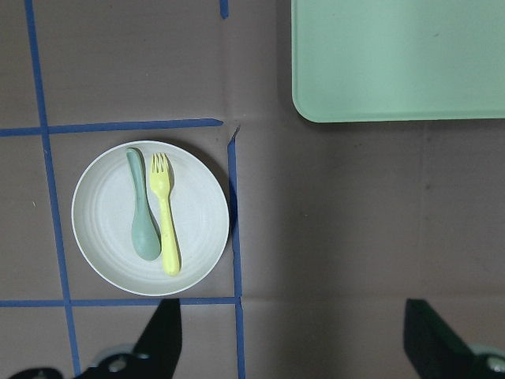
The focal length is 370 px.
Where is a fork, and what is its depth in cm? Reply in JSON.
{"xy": [160, 185], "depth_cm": 46.3}
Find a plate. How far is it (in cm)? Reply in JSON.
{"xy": [104, 195], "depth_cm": 48.2}
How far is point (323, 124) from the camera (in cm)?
45.5
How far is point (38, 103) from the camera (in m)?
0.463
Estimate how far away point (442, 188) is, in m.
0.463
